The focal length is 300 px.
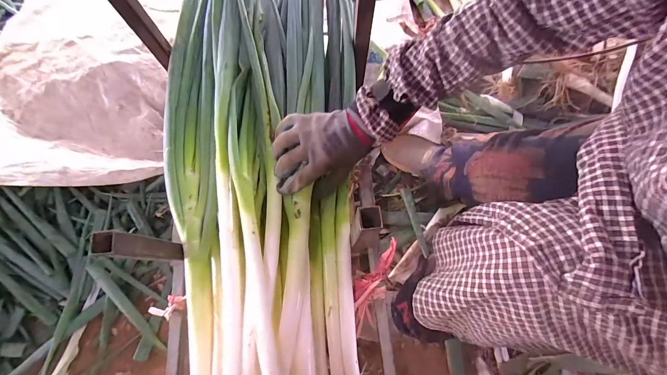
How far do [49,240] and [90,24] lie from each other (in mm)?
549

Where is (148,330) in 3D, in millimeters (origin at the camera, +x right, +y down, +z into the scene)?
(-400, 309, 654)

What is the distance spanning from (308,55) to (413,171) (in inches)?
14.54

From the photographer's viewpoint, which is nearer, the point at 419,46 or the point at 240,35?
the point at 419,46

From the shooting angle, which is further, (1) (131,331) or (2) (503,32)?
(1) (131,331)

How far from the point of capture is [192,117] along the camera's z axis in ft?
1.608

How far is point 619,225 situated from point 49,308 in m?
0.985

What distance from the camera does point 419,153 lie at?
0.722 meters

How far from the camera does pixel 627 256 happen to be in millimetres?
235

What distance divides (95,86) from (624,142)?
3.134 feet

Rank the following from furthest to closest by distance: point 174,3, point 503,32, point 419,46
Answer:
point 174,3
point 419,46
point 503,32

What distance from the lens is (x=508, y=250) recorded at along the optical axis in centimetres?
28.0

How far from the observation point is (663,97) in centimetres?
23.1

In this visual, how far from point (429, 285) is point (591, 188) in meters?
0.185

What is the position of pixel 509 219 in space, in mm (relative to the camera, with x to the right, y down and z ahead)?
(169, 31, 290)

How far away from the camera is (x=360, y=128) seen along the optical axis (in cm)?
42.1

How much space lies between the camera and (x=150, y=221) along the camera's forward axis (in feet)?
2.319

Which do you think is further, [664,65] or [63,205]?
[63,205]

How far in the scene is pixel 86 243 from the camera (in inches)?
27.92

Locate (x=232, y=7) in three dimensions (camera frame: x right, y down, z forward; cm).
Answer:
(-16.3, -29.1, 48.9)

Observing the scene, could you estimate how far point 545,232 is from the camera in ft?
0.862

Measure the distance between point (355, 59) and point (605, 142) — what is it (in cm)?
37.4

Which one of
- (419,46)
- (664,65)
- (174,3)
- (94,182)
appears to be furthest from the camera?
(174,3)
